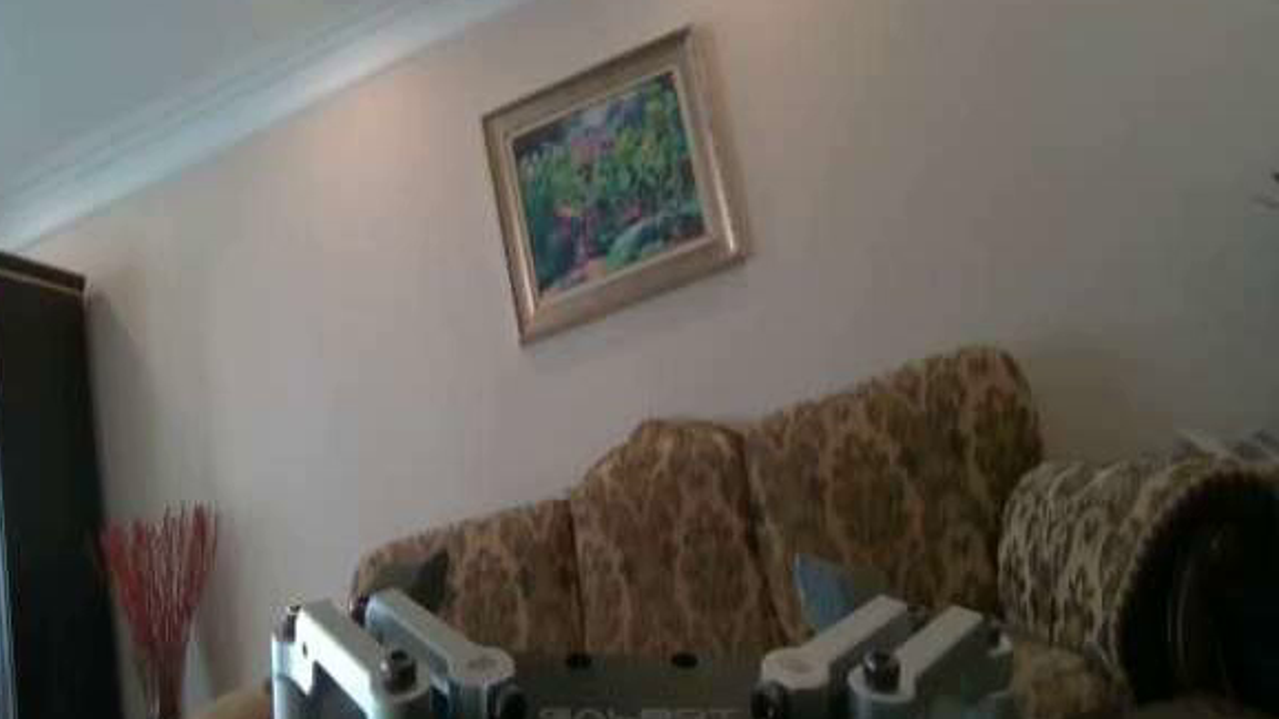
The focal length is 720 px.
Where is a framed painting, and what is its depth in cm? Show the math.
Position in the image: (616, 184)
Endpoints: (500, 224), (724, 141)
Size in pixels = √((724 - 500)² + (224 - 141)²) = 239 px
True size ≈ 80.5 cm
Depth = focal length × true size / size in pixels = 720 × 80.5 / 239 = 242.5 cm
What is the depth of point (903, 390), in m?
1.957
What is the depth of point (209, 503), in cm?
272.9
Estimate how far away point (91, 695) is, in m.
2.618
